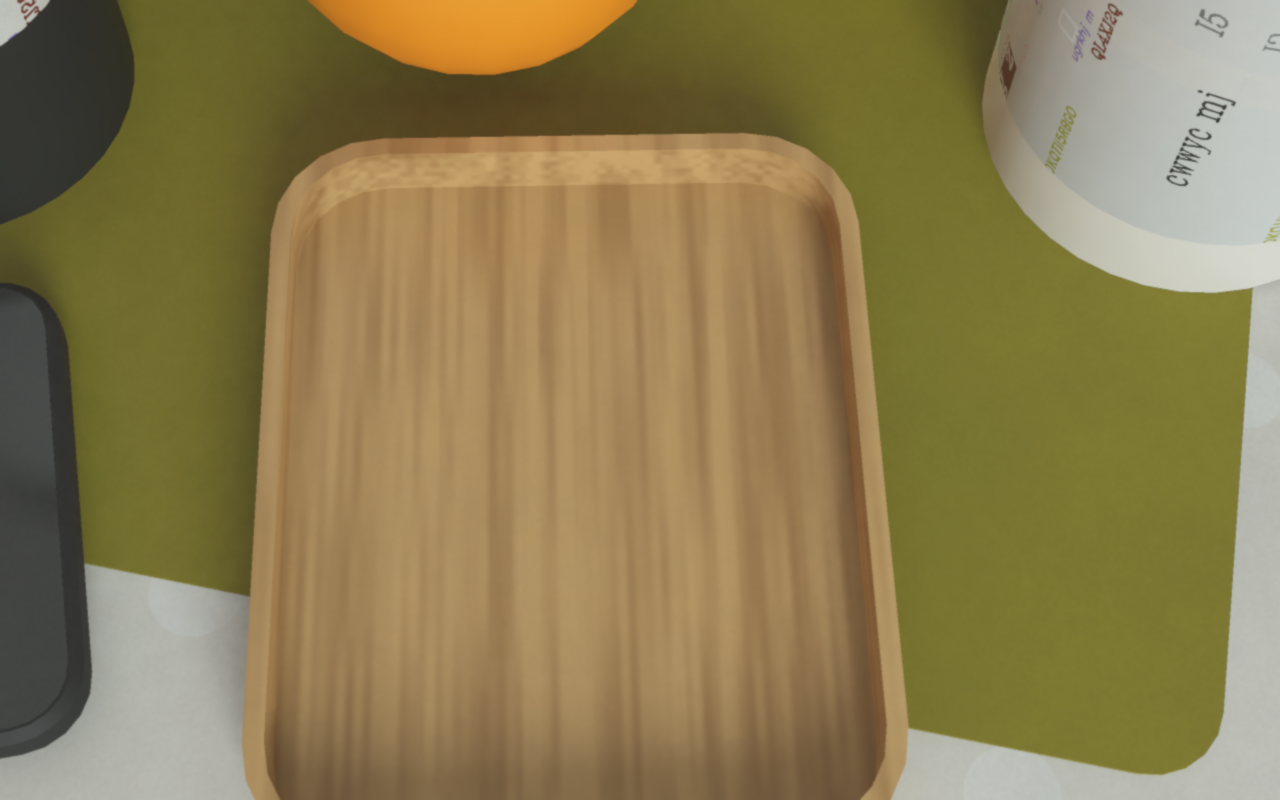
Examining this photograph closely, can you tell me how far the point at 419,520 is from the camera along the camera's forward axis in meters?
0.298

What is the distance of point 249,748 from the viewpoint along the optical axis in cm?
27.1

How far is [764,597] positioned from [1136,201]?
0.278 feet

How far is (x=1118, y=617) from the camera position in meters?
0.297

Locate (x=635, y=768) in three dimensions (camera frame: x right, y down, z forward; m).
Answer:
(-0.001, 0.053, 0.282)

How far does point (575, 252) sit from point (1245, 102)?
0.350 ft

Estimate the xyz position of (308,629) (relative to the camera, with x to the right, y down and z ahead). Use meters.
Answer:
(-0.049, 0.034, 0.290)

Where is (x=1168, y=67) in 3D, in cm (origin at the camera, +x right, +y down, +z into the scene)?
(7.5, -4.7, 27.8)

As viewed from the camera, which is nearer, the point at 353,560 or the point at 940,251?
the point at 353,560

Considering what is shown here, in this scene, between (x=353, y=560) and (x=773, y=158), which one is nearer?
(x=353, y=560)

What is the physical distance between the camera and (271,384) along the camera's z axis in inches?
11.69

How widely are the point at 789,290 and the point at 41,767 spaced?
0.445 ft

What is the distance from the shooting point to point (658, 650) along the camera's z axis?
29.0 cm

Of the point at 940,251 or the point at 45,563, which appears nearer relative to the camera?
the point at 45,563

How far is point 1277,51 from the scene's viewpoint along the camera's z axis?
0.266m

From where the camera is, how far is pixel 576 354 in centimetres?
31.2

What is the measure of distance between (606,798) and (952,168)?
0.406 ft

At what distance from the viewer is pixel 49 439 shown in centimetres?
29.7

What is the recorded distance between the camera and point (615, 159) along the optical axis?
0.320 meters

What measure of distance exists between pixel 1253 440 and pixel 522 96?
134 mm

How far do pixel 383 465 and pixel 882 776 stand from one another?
0.293 ft
